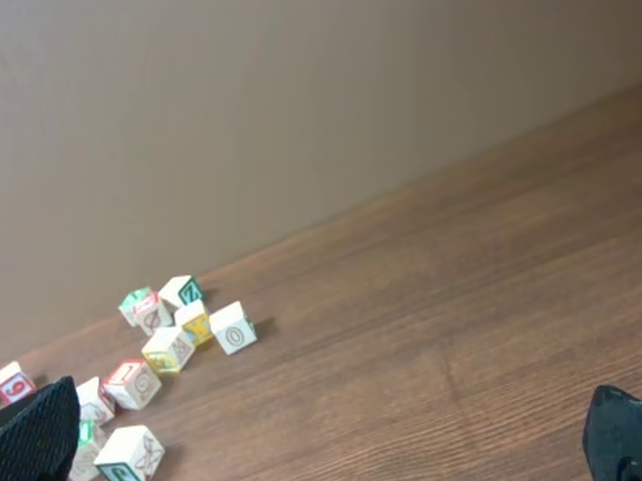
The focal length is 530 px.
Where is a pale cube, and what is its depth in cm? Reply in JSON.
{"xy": [133, 383], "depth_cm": 44.8}
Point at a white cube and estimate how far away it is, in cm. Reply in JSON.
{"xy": [130, 455], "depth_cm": 35.7}
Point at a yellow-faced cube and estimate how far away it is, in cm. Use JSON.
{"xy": [192, 316], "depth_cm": 49.6}
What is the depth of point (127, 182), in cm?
60.1
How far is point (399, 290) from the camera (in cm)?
44.6
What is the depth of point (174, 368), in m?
0.477
